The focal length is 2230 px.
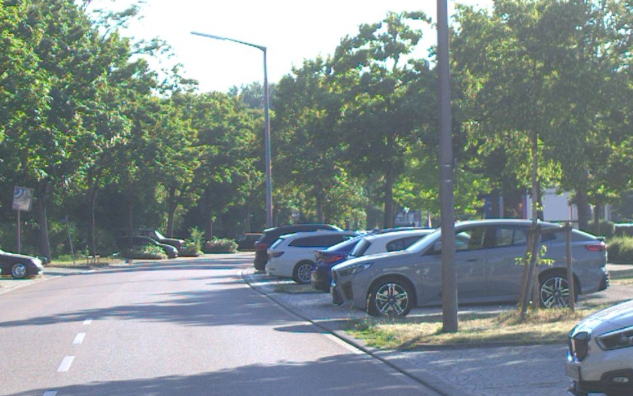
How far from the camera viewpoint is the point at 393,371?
82.2 feet

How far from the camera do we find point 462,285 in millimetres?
36237

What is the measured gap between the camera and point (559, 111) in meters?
32.4

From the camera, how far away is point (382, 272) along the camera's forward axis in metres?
36.1

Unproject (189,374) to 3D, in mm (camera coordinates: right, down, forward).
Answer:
(-1405, 1944, 24627)

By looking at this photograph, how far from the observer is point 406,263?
119ft

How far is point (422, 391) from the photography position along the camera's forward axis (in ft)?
72.1

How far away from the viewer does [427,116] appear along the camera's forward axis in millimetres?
51421

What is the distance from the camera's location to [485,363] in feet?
84.2

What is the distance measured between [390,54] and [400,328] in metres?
21.6

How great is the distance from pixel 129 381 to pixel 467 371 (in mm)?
3708

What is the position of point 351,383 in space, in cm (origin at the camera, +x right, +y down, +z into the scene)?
(35, 189, 2282)

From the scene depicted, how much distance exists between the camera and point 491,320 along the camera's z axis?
33.4m

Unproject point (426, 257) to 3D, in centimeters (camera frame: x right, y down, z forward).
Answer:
(178, 97, 3620)
